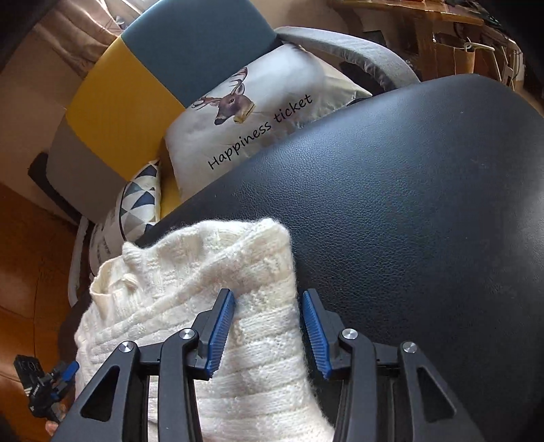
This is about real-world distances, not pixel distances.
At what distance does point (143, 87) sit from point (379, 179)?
2.329ft

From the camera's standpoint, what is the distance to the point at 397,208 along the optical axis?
0.388 feet

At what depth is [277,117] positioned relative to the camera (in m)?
0.400

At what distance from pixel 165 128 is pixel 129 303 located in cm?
60.9

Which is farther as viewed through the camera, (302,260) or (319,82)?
(319,82)

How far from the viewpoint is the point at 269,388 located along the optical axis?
99mm

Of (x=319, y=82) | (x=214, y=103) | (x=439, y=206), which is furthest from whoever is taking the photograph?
(x=214, y=103)

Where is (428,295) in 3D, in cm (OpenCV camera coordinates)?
(9.4, 3.4, 9.1)

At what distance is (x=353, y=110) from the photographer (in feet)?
0.541

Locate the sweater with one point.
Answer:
(190, 272)

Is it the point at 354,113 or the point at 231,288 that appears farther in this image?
the point at 354,113

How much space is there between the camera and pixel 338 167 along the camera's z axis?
5.92 inches

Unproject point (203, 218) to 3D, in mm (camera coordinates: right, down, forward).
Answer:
(-64, -18, 204)

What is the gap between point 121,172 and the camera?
0.644m

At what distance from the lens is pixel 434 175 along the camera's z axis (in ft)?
0.361

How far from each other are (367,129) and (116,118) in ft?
2.486

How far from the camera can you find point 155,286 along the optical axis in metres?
0.180

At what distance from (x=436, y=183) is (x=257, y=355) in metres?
0.164
